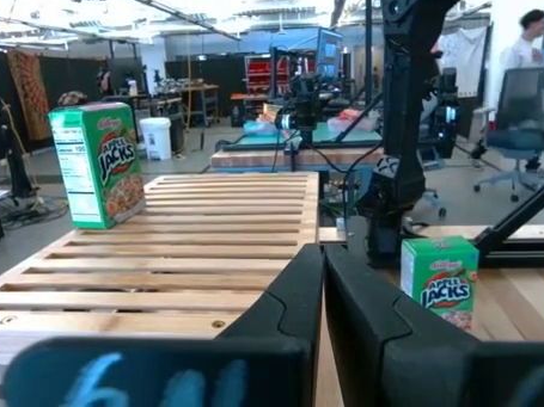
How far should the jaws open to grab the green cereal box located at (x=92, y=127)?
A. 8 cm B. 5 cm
A. 8 cm
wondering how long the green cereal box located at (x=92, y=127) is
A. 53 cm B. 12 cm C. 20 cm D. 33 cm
B. 12 cm
